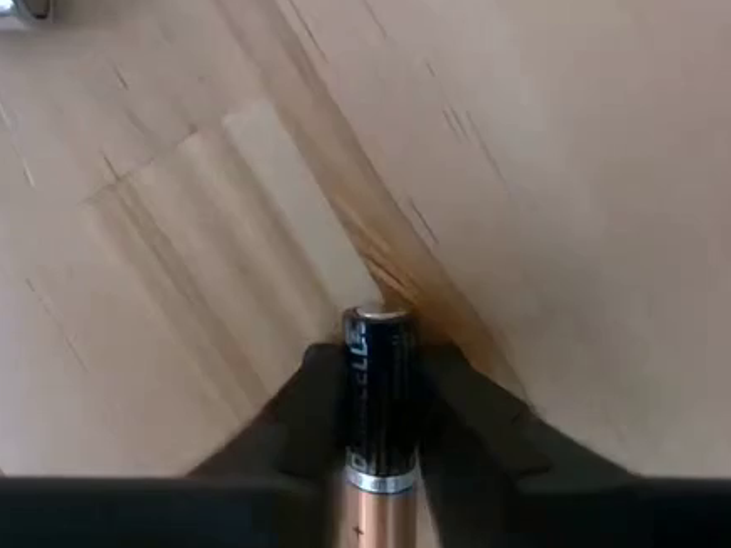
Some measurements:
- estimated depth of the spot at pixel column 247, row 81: 91 mm
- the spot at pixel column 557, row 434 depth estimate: 69 mm
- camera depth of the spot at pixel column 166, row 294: 97 mm
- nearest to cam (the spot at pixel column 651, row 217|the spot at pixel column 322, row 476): the spot at pixel column 322, row 476
